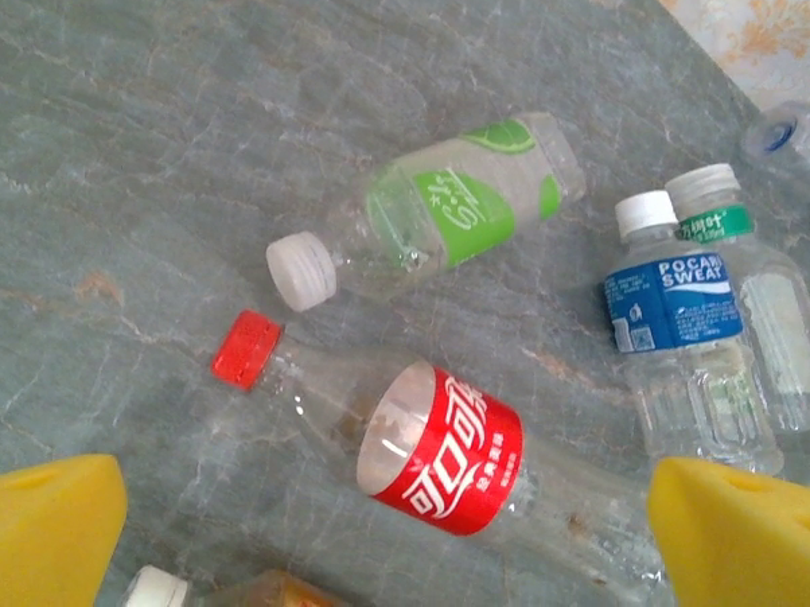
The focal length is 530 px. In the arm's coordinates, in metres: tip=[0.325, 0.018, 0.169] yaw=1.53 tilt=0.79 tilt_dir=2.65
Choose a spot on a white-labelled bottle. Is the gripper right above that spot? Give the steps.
White-labelled bottle: pixel (452, 199)
Going straight down, the gripper lands at: (245, 442)
Error right in the image ≈ 0.076 m
Error up in the image ≈ 0.103 m
Image right, in the arm's axes = (cos(yaw), sin(yaw)) = (cos(1.53), sin(1.53)) = (0.041, 0.999)
Image up, in the arm's axes = (-sin(yaw), cos(yaw)) = (-0.999, 0.041)
Move = error right × image right + error up × image up = 0.076 × (0.041, 0.999) + 0.103 × (-0.999, 0.041) = (-0.100, 0.080) m
Target = tip + move = (0.325, 0.018) + (-0.100, 0.080) = (0.225, 0.098) m
Distance to move = √((-0.100)² + 0.080²) = 0.128 m
Lined up (within 0.02 m)? 0.128 ≥ 0.02, so no
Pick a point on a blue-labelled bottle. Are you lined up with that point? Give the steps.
Blue-labelled bottle: pixel (670, 296)
Going straight down, the gripper lands at: (245, 442)
Error right in the image ≈ 0.205 m
Error up in the image ≈ 0.069 m
Image right, in the arm's axes = (cos(yaw), sin(yaw)) = (cos(1.53), sin(1.53)) = (0.041, 0.999)
Image up, in the arm's axes = (-sin(yaw), cos(yaw)) = (-0.999, 0.041)
Move = error right × image right + error up × image up = 0.205 × (0.041, 0.999) + 0.069 × (-0.999, 0.041) = (-0.061, 0.208) m
Target = tip + move = (0.325, 0.018) + (-0.061, 0.208) = (0.264, 0.226) m
Distance to move = √((-0.061)² + 0.208²) = 0.217 m
Lined up (within 0.02 m)? 0.217 ≥ 0.02, so no
